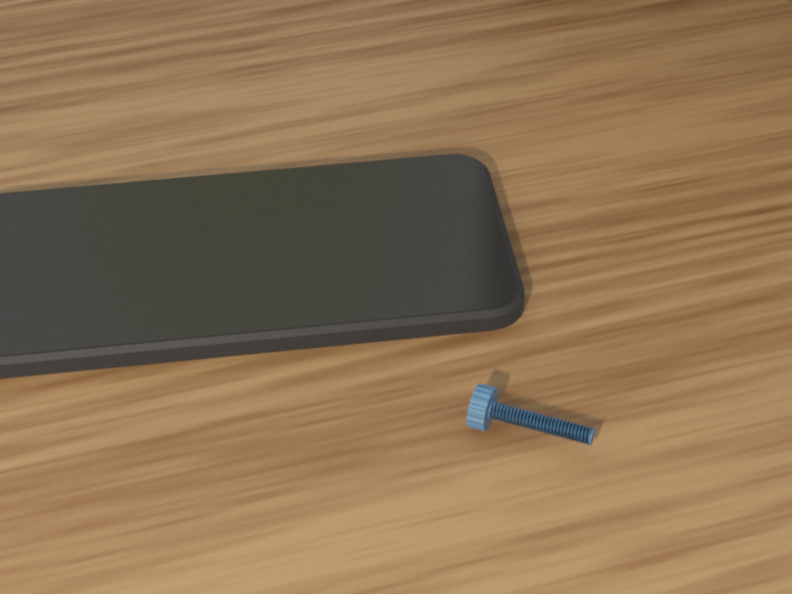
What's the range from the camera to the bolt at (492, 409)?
~428 millimeters

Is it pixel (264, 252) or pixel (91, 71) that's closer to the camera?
pixel (264, 252)

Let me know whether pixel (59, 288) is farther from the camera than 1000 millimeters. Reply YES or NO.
NO

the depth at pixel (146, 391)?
~445 millimeters

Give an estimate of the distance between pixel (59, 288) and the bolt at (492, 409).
~131 millimeters

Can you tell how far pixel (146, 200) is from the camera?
~496 millimeters

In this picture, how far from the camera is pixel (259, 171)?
~507 millimeters

